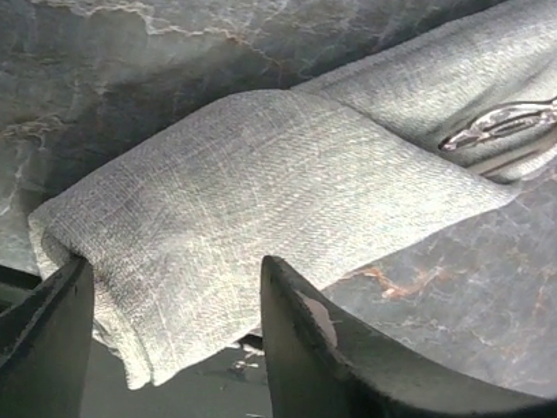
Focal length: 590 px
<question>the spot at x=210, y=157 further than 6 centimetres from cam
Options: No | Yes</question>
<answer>Yes</answer>
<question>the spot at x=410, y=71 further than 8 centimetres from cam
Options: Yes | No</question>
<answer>Yes</answer>
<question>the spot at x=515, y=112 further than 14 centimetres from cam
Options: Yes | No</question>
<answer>Yes</answer>
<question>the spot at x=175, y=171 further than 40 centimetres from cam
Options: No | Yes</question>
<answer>No</answer>
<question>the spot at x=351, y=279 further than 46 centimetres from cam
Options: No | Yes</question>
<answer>No</answer>
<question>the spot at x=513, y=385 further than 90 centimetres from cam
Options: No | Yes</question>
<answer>No</answer>
